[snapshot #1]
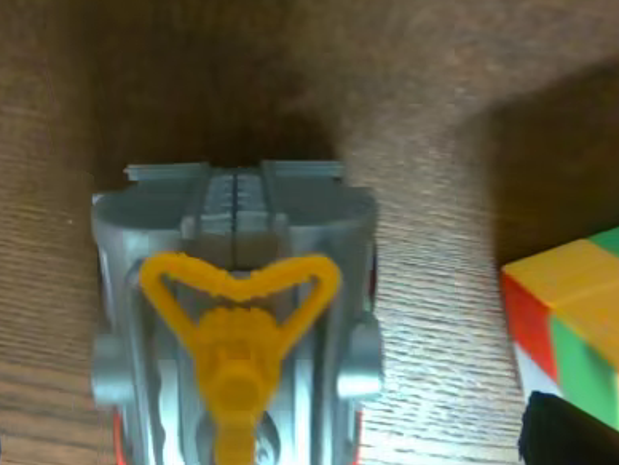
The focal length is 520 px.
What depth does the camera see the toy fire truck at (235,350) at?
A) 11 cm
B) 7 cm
B

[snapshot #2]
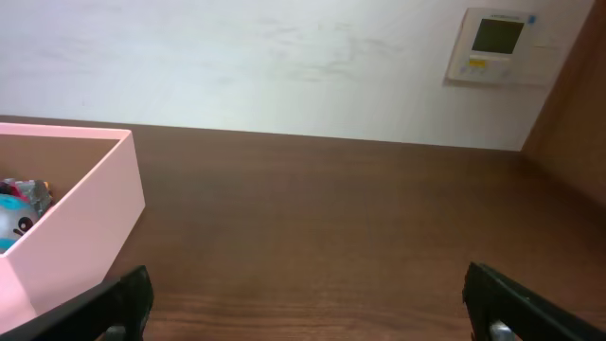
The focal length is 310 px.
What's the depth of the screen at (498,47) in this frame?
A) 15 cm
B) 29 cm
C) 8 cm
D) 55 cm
D

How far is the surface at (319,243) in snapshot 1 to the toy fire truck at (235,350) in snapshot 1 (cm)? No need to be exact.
2 cm

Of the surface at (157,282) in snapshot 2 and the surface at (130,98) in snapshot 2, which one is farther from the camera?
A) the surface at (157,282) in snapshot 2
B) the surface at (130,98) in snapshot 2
B

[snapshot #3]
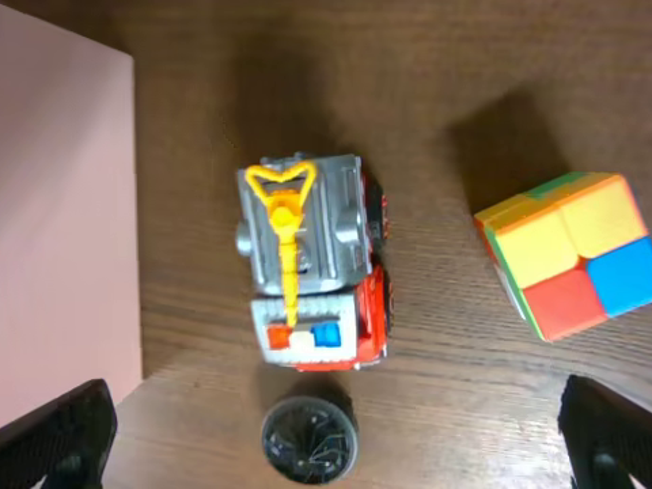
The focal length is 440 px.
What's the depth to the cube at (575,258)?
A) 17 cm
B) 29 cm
A

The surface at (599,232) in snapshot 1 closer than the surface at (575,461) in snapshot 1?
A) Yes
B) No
B

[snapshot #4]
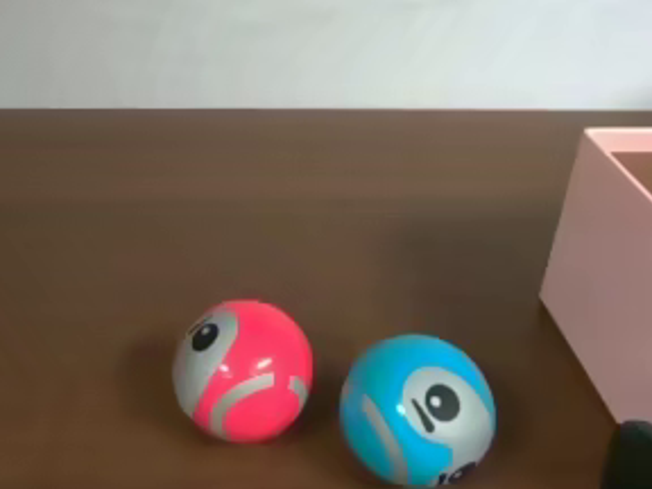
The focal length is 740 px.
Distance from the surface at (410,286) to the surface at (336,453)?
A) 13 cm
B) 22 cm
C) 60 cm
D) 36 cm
A

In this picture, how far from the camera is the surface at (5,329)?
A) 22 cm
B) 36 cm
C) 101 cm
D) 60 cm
B

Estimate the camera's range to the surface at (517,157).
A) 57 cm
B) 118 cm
A

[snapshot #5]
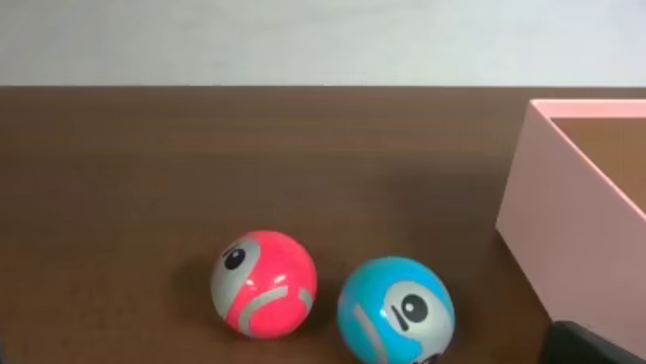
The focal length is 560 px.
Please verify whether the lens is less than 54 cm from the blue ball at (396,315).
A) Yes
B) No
A

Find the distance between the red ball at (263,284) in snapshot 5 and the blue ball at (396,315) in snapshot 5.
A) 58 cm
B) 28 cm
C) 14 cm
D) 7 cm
D

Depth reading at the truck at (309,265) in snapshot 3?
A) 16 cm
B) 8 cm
A

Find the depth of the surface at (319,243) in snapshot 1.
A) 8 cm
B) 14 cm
A

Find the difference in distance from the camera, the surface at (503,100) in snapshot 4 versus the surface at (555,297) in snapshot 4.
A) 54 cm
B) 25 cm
B

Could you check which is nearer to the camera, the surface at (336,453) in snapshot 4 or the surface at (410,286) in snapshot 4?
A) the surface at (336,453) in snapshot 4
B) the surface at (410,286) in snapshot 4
A

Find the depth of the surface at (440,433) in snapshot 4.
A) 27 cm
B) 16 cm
A

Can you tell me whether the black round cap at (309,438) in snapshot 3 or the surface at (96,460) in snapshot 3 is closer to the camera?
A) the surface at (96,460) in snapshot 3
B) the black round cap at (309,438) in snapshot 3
A

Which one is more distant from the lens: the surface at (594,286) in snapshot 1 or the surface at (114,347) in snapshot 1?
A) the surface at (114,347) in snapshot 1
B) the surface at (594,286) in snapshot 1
B

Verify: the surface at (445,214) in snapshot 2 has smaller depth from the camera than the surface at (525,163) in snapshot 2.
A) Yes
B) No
A

